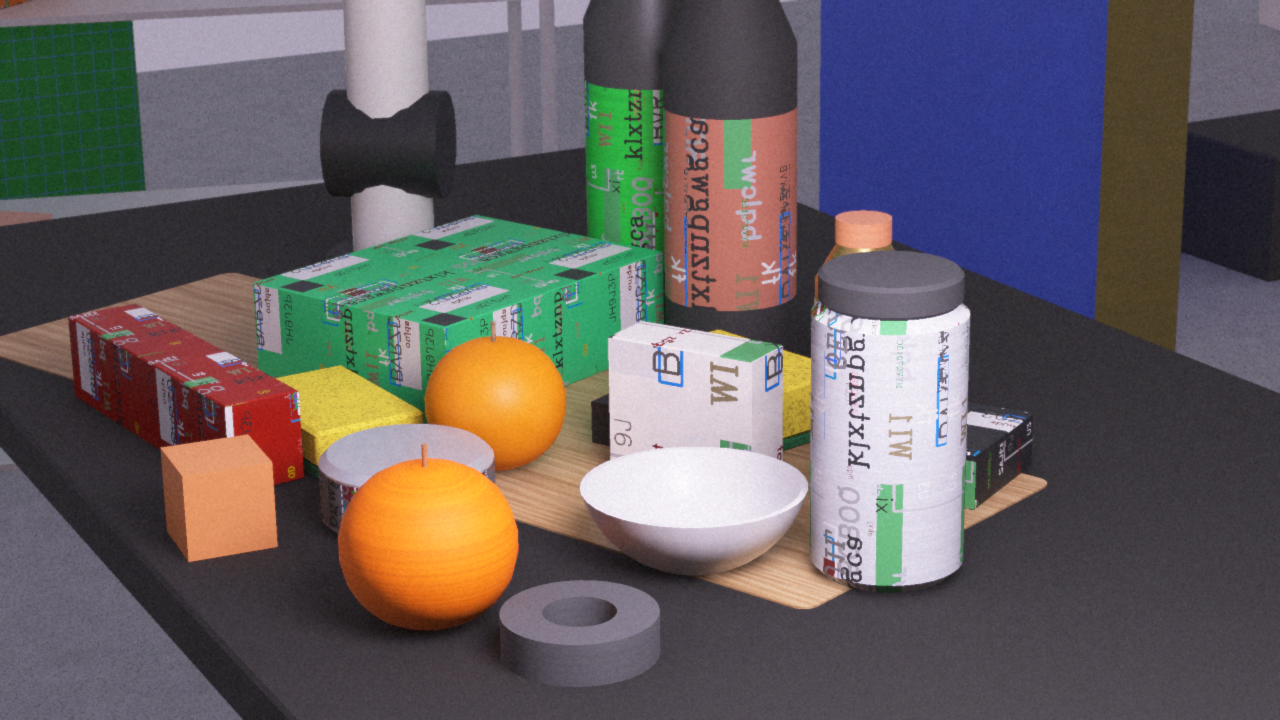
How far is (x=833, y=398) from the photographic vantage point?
109.5 centimetres

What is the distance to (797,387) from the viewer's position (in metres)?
1.291

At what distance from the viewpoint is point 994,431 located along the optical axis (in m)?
1.233

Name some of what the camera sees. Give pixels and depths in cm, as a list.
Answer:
- cube (219, 497): 116.4 cm

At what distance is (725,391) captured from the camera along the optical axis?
3.979ft

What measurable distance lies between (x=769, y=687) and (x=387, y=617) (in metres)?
0.169

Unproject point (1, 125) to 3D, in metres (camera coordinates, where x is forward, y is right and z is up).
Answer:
(3.581, -0.921, 0.338)

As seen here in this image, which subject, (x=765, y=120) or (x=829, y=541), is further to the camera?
(x=765, y=120)

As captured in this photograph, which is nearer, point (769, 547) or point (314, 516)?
point (769, 547)

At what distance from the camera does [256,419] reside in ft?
4.076

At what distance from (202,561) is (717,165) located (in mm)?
384

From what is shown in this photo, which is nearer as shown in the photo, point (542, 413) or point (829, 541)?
point (829, 541)

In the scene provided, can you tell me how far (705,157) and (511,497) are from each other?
0.251 meters

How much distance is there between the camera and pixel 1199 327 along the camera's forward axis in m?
3.796

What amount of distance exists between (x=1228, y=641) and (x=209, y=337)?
687mm

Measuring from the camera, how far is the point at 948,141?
4.056 metres

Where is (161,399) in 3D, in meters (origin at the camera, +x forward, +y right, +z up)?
(1.294, -0.250, -0.021)

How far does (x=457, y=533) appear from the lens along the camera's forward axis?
1052 mm
